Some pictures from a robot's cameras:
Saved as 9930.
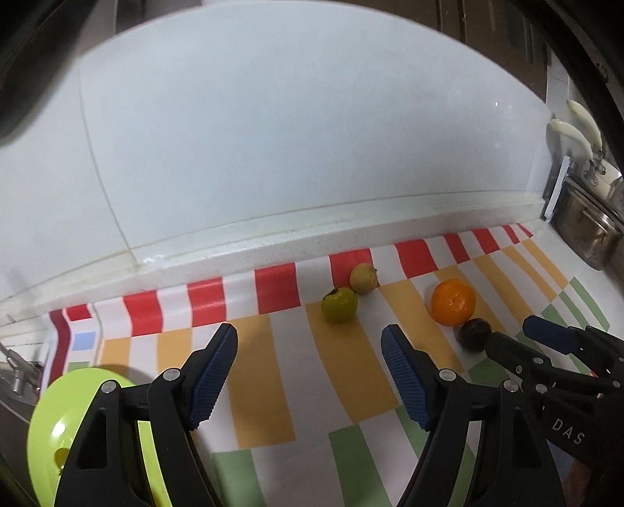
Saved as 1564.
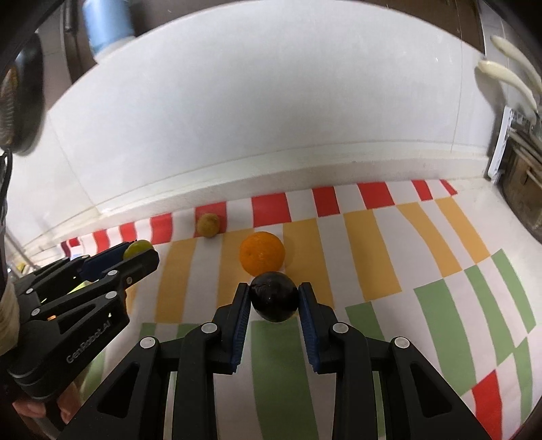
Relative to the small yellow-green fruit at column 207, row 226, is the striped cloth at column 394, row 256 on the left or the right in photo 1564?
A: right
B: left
A
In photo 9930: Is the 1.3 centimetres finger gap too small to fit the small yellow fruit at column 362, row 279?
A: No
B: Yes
B
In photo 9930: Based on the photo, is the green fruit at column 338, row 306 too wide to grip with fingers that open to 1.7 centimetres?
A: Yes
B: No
A
